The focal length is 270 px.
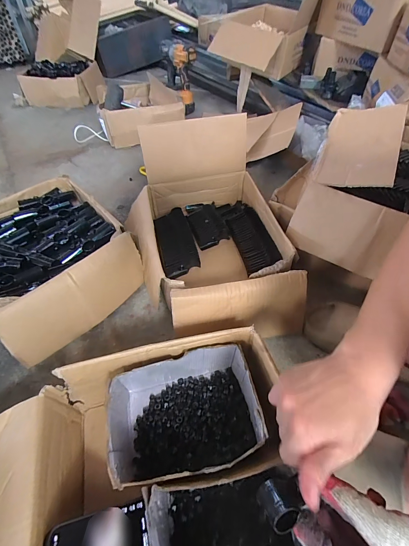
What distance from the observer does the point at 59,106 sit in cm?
143.1

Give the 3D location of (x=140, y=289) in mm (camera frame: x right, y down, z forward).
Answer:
(-154, 40, 647)

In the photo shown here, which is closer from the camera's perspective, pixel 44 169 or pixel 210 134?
pixel 210 134

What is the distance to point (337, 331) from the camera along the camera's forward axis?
0.522 metres

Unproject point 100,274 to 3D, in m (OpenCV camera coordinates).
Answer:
(-0.218, 0.003, 0.565)

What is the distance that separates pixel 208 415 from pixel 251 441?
0.260ft

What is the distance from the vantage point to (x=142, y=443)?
425 millimetres

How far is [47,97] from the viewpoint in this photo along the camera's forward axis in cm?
139.0

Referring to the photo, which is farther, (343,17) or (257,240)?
(343,17)

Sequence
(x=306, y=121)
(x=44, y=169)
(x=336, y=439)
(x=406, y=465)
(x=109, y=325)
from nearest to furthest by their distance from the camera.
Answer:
(x=336, y=439) < (x=406, y=465) < (x=109, y=325) < (x=306, y=121) < (x=44, y=169)

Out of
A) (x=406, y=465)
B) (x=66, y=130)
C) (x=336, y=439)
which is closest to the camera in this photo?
(x=336, y=439)

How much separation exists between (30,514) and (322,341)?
498mm

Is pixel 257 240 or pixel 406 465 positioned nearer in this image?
pixel 406 465

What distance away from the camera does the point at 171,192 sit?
725 mm

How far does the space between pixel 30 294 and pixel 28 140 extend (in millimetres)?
1071

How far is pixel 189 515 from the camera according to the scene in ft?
1.212

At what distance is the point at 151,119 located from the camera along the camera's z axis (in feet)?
3.552

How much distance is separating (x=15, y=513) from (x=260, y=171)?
1028 millimetres

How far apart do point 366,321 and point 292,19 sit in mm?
1409

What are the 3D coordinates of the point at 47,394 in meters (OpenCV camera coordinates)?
(-0.217, 0.167, 0.372)

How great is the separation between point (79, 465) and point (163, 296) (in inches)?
13.25

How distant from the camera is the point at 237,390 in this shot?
466 millimetres

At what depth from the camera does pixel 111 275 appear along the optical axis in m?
0.587
